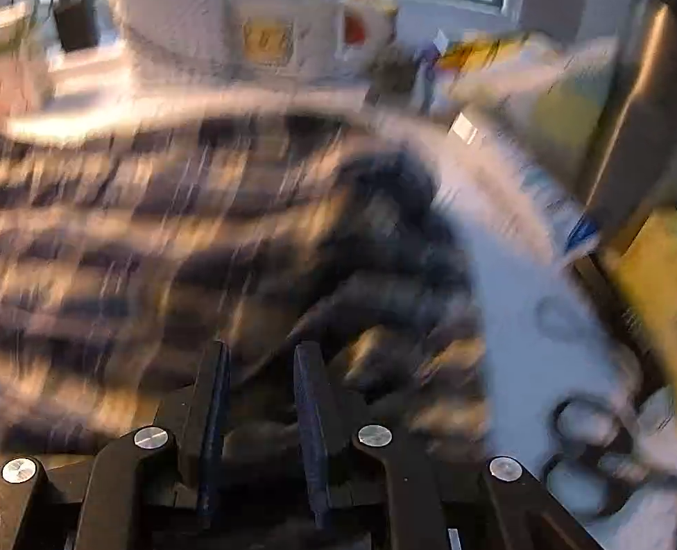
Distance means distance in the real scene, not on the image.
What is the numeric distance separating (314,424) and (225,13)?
1.091 feet

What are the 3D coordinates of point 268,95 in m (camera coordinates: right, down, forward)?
(-0.054, -0.147, 0.326)

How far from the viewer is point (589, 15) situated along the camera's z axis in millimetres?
1409

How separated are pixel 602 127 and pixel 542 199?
0.194 ft

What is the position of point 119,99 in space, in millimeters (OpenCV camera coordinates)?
(-190, -157, 321)

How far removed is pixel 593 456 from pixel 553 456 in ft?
0.069

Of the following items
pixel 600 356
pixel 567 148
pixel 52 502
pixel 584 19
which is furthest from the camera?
pixel 584 19

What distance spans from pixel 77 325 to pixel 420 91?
0.293 meters

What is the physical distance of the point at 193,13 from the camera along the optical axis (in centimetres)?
28.1

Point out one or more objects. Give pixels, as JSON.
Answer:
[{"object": "steel flask", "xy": [673, 99]}, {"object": "pants", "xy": [98, 259]}]

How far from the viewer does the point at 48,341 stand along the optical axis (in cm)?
13.4

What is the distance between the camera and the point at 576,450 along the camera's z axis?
6.00 inches

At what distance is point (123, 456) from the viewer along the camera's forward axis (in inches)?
2.59

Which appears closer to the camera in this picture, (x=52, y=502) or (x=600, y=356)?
(x=52, y=502)

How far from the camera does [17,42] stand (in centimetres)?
25.1

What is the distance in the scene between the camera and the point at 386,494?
67 millimetres

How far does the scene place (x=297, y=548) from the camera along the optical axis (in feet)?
0.409

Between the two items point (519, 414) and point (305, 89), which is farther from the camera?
point (305, 89)
